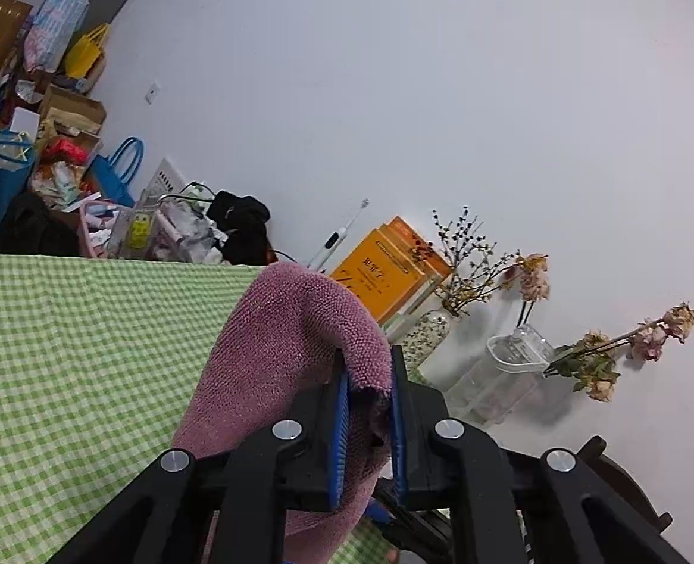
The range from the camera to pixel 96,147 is 1.32 metres.
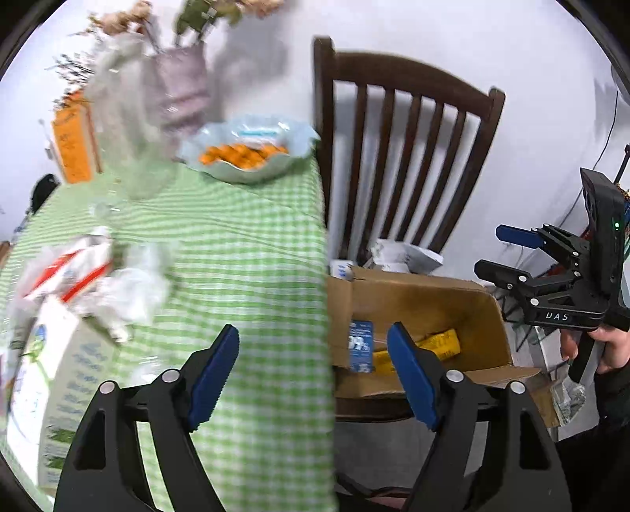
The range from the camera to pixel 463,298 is 0.42 metres.
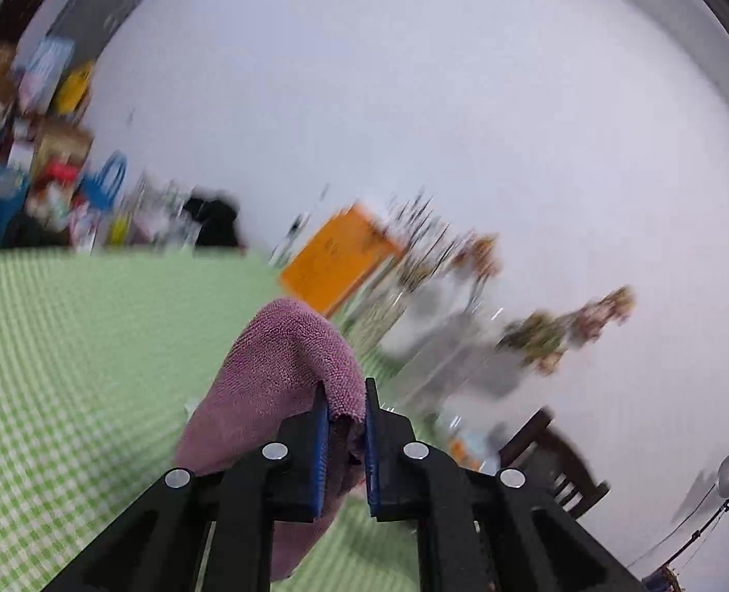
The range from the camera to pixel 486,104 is 0.72 metres.
